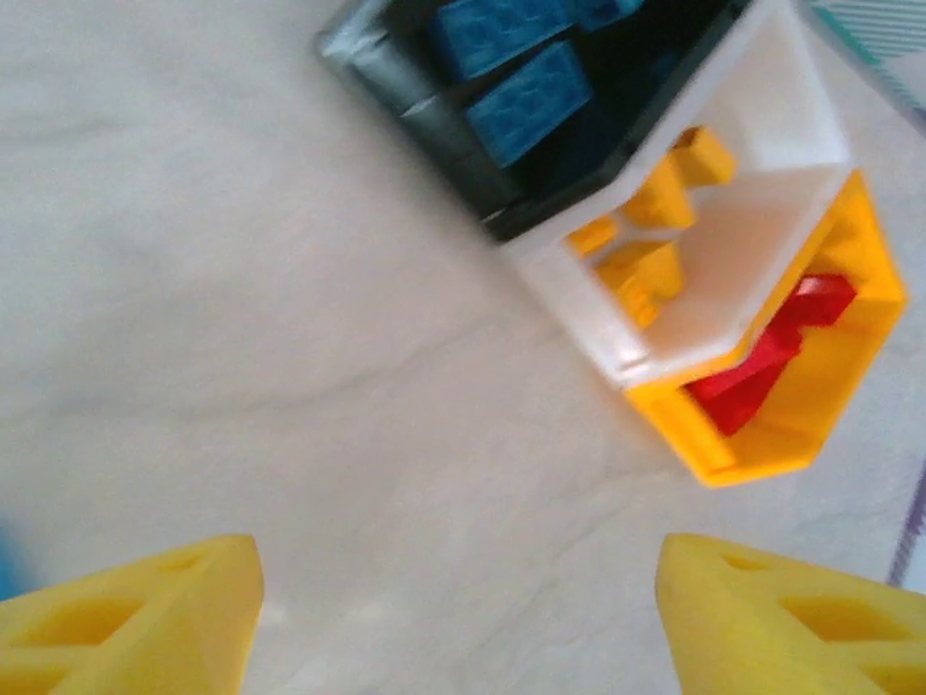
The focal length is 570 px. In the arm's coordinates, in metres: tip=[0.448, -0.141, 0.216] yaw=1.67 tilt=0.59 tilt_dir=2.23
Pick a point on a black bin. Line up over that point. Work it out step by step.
Black bin: at (436, 129)
Going straight down, the gripper lands at: (244, 370)
Gap right in the image: about 0.078 m
Gap up in the image: about 0.106 m
Image right, in the arm's axes = (cos(yaw), sin(yaw)) = (cos(1.67), sin(1.67)) = (-0.099, 0.995)
Image up, in the arm's axes = (-sin(yaw), cos(yaw)) = (-0.995, -0.099)
Move = gap right * image right + gap up * image up = 0.078 * (-0.099, 0.995) + 0.106 * (-0.995, -0.099) = (-0.113, 0.067) m
Goal = tip + move = (0.448, -0.141) + (-0.113, 0.067) = (0.335, -0.074) m
Distance to move = sqrt((-0.113)^2 + 0.067^2) = 0.131 m
Lined up already (within 0.02 m)? 0.131 >= 0.02, so no
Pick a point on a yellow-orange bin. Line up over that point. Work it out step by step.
Yellow-orange bin: at (724, 442)
Going straight down, the gripper lands at: (244, 370)
Gap right in the image: about 0.290 m
Gap up in the image: about -0.070 m
Image right, in the arm's axes = (cos(yaw), sin(yaw)) = (cos(1.67), sin(1.67)) = (-0.099, 0.995)
Image up, in the arm's axes = (-sin(yaw), cos(yaw)) = (-0.995, -0.099)
Move = gap right * image right + gap up * image up = 0.290 * (-0.099, 0.995) + (-0.070) * (-0.995, -0.099) = (0.041, 0.295) m
Goal = tip + move = (0.448, -0.141) + (0.041, 0.295) = (0.489, 0.154) m
Distance to move = sqrt(0.041^2 + 0.295^2) = 0.298 m
Lined up already (within 0.02 m)? 0.298 >= 0.02, so no
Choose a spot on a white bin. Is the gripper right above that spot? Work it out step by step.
White bin: at (586, 310)
Going straight down, the gripper lands at: (244, 370)
Gap right in the image: about 0.166 m
Gap up in the image: about 0.023 m
Image right, in the arm's axes = (cos(yaw), sin(yaw)) = (cos(1.67), sin(1.67)) = (-0.099, 0.995)
Image up, in the arm's axes = (-sin(yaw), cos(yaw)) = (-0.995, -0.099)
Move = gap right * image right + gap up * image up = 0.166 * (-0.099, 0.995) + 0.023 * (-0.995, -0.099) = (-0.039, 0.163) m
Goal = tip + move = (0.448, -0.141) + (-0.039, 0.163) = (0.409, 0.022) m
Distance to move = sqrt((-0.039)^2 + 0.163^2) = 0.168 m
Lined up (within 0.02 m)? 0.168 >= 0.02, so no
